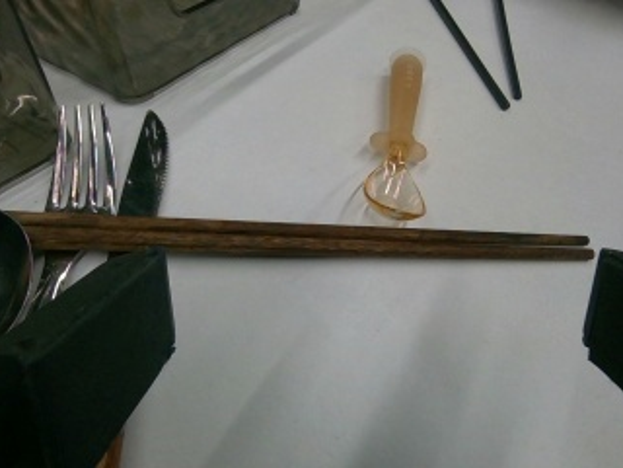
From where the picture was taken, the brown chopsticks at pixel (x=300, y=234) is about 16.0 centimeters away.
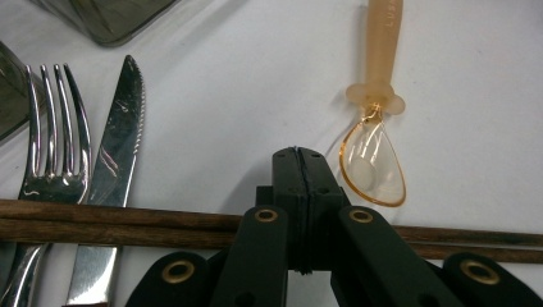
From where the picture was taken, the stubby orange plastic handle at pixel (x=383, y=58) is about 13.3 centimeters away.
